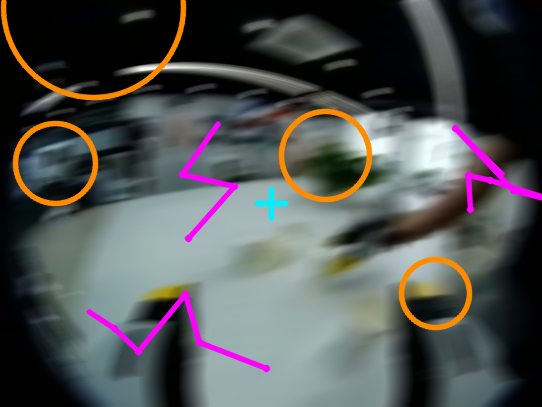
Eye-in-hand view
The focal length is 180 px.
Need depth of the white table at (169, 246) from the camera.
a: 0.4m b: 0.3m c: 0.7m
a
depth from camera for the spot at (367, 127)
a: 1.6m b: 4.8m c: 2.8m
b
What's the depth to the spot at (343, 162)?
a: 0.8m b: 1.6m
a
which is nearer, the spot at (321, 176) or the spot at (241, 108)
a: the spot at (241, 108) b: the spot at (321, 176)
b
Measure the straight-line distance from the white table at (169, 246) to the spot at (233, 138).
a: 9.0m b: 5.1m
b
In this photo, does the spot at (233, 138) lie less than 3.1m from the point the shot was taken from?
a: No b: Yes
a
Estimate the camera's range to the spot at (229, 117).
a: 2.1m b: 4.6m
b
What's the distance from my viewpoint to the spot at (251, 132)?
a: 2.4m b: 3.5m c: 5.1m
c
